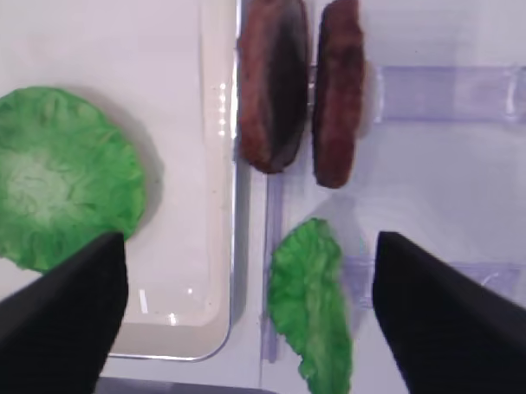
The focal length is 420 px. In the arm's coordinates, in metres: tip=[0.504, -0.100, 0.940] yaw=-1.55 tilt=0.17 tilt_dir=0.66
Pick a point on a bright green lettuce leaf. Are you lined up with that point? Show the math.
Bright green lettuce leaf: at (316, 309)
Spot straight below the gripper: (267, 180)
Offset right in the image ≈ 0.028 m
Offset up in the image ≈ -0.072 m
Image right, in the arm's axes = (cos(yaw), sin(yaw)) = (cos(-1.55), sin(-1.55)) = (0.021, -1.000)
Image up, in the arm's axes = (-sin(yaw), cos(yaw)) = (1.000, 0.021)
Move = offset right · image right + offset up · image up = 0.028 · (0.021, -1.000) + (-0.072) · (1.000, 0.021) = (-0.071, -0.030) m
New position = tip + move = (0.504, -0.100) + (-0.071, -0.030) = (0.433, -0.130) m
Length of the move = √((-0.071)² + (-0.030)²) = 0.077 m
Lined up (within 0.02 m)? 0.077 ≥ 0.02, so no
